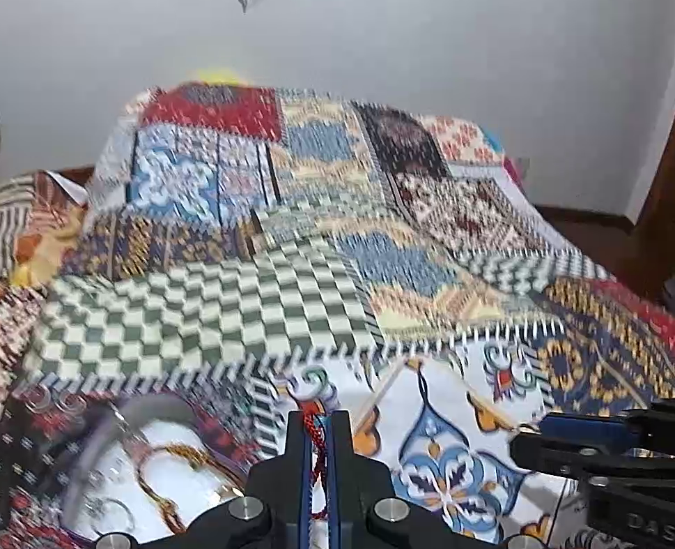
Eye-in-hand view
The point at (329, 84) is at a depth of 141.2 centimetres.
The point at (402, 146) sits 73.3 centimetres from the camera.
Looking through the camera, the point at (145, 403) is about 21.4 centimetres away.
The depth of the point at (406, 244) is 46.4 centimetres.
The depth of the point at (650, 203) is 172.9 centimetres.
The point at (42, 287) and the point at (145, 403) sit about 21.1 centimetres from each other.
